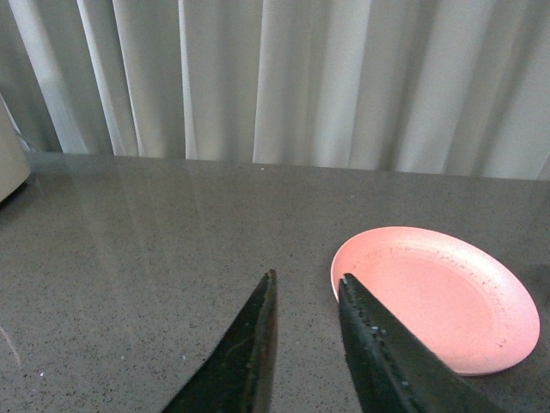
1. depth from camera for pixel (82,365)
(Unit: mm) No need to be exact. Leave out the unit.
339
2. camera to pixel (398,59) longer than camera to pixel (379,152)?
No.
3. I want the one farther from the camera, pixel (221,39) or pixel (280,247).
pixel (221,39)
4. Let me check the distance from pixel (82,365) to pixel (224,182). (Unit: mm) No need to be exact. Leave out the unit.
411
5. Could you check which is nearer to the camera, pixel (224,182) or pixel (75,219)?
pixel (75,219)
